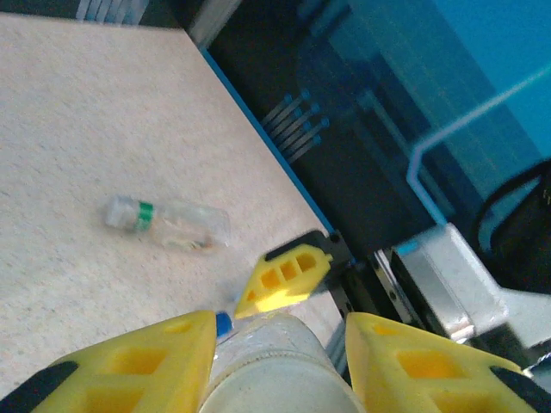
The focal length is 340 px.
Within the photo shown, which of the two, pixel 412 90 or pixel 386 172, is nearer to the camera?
pixel 412 90

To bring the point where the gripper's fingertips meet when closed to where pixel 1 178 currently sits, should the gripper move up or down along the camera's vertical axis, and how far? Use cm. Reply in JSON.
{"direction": "up", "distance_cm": 6.5}

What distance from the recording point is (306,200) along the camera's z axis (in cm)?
78.2

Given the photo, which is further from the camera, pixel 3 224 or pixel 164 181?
pixel 164 181

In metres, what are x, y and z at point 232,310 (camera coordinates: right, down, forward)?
(-0.063, 0.154, 0.496)

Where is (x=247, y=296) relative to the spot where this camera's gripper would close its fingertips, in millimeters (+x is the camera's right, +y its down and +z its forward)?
(-18, 19, 103)

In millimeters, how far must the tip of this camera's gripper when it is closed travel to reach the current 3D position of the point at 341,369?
567

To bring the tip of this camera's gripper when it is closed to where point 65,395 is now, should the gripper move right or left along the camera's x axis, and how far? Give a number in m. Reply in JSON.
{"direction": "left", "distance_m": 0.035}

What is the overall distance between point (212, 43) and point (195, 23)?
5.8 centimetres

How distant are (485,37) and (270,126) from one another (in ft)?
1.45

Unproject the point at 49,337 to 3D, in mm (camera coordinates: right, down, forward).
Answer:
(-228, 133, 335)

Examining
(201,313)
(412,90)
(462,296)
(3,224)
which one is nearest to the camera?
(201,313)

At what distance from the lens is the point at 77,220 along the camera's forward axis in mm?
407

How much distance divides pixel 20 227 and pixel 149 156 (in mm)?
209

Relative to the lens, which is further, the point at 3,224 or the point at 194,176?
the point at 194,176

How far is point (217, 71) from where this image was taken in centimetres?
78.8

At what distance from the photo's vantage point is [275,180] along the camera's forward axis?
0.72 m

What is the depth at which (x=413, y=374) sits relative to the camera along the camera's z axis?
7.0cm

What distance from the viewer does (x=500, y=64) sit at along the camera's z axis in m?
0.54

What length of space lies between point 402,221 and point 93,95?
0.62 m

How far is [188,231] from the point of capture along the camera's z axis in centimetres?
45.3

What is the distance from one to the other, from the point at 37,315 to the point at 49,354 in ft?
0.13

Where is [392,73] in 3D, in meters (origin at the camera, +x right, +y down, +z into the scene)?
(0.218, -0.247, 0.621)

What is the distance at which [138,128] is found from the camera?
0.54m

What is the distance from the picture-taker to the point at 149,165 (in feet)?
1.70

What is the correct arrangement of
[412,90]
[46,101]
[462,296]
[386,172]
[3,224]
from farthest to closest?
1. [386,172]
2. [412,90]
3. [46,101]
4. [3,224]
5. [462,296]

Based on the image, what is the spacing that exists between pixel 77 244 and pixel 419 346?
42.0 cm
